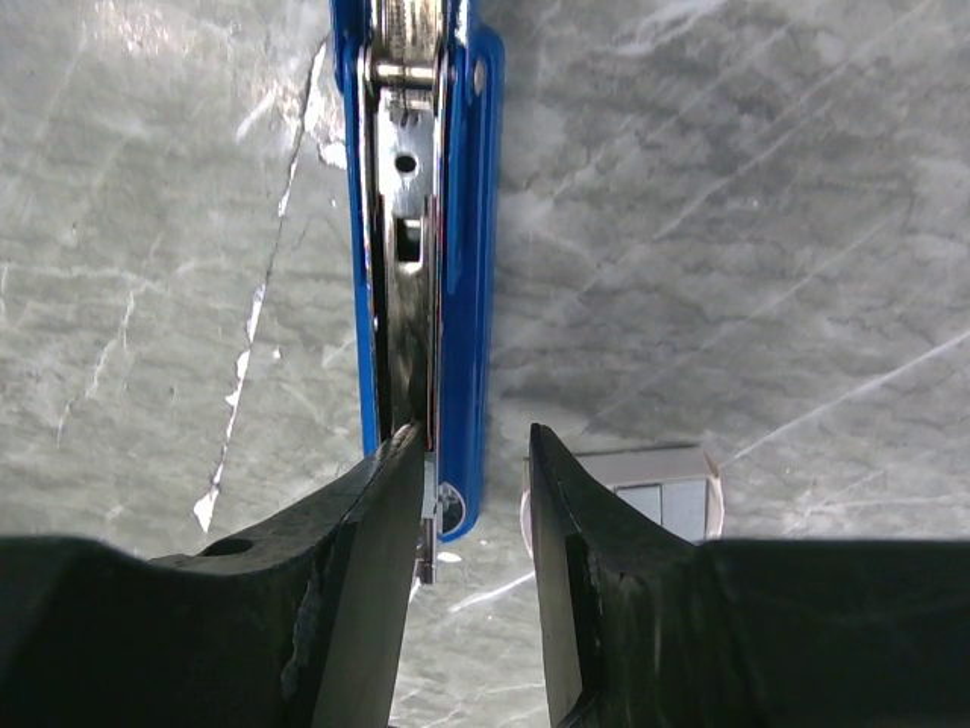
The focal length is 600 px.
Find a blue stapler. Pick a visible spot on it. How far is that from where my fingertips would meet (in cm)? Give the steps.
Where the fingertips would meet: pixel (474, 435), depth ≈ 14.9 cm
Blue stapler: pixel (419, 64), depth ≈ 10.3 cm
Ahead = object depth - fingertip depth = 10.3 - 14.9 = -4.6 cm
Right of the fingertips ≈ -0.8 cm
Down from the fingertips ≈ -7.0 cm
Distance = √(ahead² + right² + down²) = √((-4.6)² + (-0.8)² + (-7.0)²) = 8.4 cm
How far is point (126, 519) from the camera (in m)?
0.215
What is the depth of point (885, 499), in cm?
18.5
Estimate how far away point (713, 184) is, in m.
0.135
